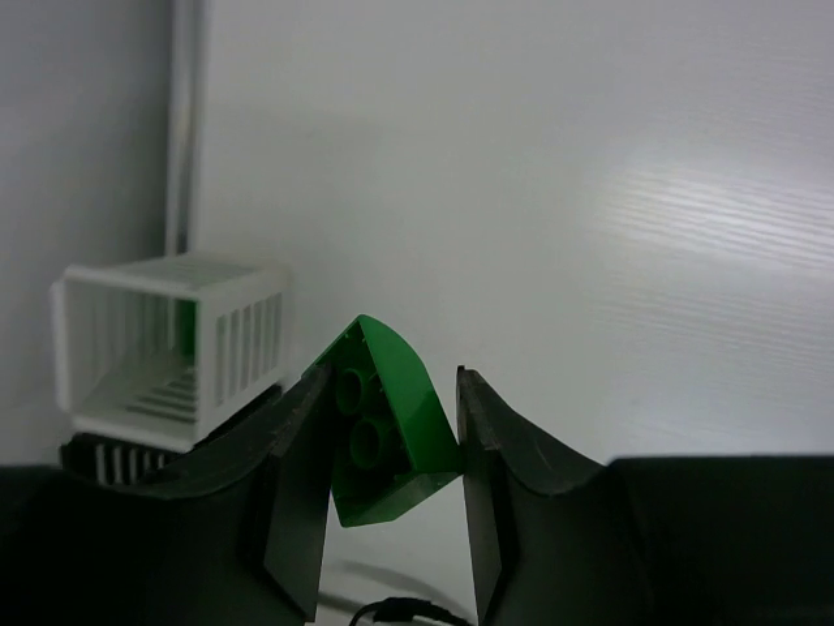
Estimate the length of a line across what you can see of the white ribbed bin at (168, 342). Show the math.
True span ~ 12.8 cm
Opposite edges: (54, 352), (287, 352)
Span in the image = 287 - 54 = 233 px
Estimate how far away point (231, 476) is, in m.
0.07
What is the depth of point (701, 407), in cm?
31.0
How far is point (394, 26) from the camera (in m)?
0.29
